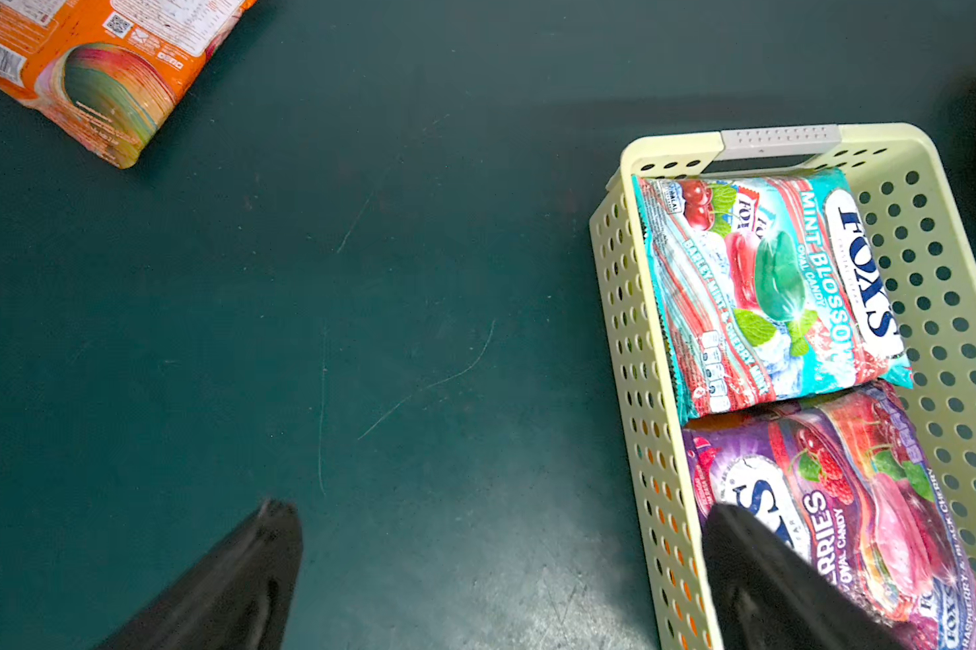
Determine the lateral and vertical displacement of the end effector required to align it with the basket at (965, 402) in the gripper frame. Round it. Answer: Right: 11 in; down: 4 in
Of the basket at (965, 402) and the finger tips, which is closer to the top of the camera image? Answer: The basket at (965, 402)
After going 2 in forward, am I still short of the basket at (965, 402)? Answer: Yes
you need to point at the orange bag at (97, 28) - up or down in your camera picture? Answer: Up
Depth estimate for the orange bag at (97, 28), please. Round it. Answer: 11 in
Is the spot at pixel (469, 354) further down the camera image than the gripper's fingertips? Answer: No
